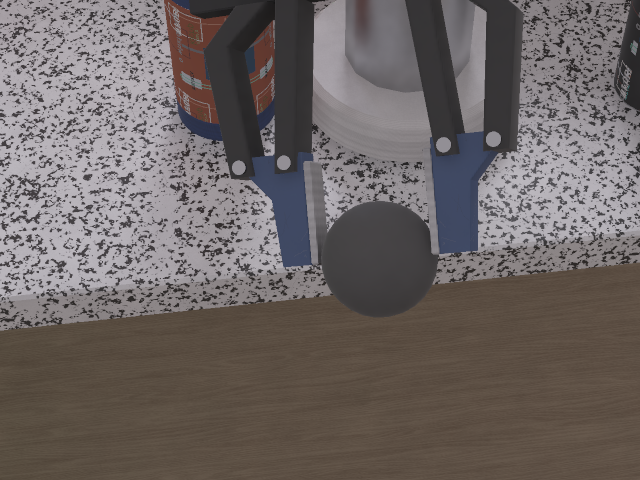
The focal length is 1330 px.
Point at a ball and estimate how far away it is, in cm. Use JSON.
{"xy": [379, 259], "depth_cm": 39.4}
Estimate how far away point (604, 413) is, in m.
1.74
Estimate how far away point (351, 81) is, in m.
0.79
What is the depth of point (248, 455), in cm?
170.4
